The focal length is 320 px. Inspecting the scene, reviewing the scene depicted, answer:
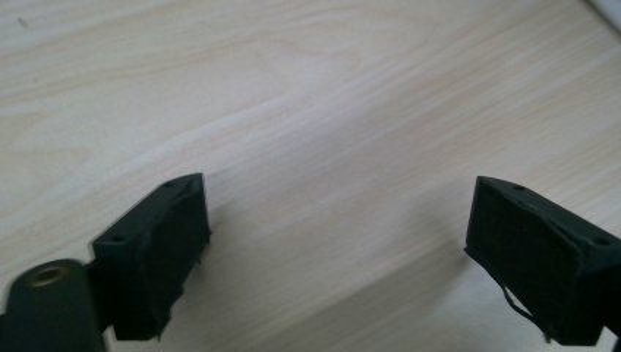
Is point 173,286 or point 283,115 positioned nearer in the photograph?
point 173,286

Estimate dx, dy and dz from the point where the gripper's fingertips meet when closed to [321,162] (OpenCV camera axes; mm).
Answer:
(-6, -12, 0)

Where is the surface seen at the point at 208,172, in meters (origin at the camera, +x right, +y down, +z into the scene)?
(-0.036, -0.001, 0.111)

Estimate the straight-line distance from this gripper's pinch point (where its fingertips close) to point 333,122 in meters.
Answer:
0.03

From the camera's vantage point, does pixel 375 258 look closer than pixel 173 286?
No

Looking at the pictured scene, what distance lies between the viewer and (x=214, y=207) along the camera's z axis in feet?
0.35

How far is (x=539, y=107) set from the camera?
124 mm

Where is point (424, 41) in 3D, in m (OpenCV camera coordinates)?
(0.047, -0.056, 0.132)

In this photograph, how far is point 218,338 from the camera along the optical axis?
9.5 cm

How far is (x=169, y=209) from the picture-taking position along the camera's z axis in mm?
72

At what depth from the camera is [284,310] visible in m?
0.10

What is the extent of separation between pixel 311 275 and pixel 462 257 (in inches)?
2.00

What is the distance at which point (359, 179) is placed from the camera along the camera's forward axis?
4.41 inches

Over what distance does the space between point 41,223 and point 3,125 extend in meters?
0.04

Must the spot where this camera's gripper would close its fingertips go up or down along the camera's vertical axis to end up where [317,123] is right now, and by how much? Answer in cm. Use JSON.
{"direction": "up", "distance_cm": 2.7}

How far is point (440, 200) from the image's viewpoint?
11.1cm

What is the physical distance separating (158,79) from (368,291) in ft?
0.35

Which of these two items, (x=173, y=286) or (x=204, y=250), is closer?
(x=173, y=286)

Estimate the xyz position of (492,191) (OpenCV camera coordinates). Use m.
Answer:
(0.047, 0.004, 0.082)

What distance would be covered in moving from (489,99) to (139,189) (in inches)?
5.30

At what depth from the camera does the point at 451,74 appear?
0.13 m

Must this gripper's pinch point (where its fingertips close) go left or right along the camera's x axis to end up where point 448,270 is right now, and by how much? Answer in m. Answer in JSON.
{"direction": "right", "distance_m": 0.036}

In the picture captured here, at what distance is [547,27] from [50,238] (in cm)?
20.8

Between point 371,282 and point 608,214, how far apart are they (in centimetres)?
8.8

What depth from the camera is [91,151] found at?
112mm
